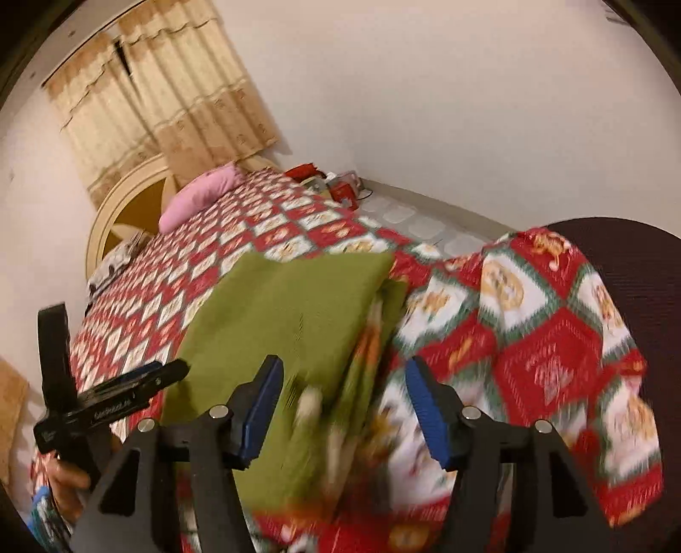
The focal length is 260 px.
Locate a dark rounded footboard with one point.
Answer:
(629,272)

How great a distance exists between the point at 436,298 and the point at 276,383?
19.3 cm

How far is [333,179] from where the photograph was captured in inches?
70.83

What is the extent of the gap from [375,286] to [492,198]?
3.769ft

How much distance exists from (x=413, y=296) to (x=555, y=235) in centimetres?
19.8

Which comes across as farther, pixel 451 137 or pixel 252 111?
pixel 252 111

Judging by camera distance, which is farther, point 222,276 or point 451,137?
point 451,137

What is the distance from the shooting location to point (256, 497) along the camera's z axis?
0.419 feet

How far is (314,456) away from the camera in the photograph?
13.7 cm

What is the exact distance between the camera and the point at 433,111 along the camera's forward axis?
3.196 feet

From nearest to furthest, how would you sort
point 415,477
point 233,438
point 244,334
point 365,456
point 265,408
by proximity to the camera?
point 233,438, point 265,408, point 415,477, point 365,456, point 244,334

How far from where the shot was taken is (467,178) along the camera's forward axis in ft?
3.628

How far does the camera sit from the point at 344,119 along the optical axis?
1.621 meters

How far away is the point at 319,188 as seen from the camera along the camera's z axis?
1.673m

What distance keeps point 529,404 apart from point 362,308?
0.517 feet

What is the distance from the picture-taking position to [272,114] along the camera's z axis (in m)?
1.568

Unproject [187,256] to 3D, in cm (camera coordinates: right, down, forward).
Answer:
(-47.8, -10.9, 69.5)

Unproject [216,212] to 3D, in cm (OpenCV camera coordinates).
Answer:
(-57.0, -35.7, 103.6)
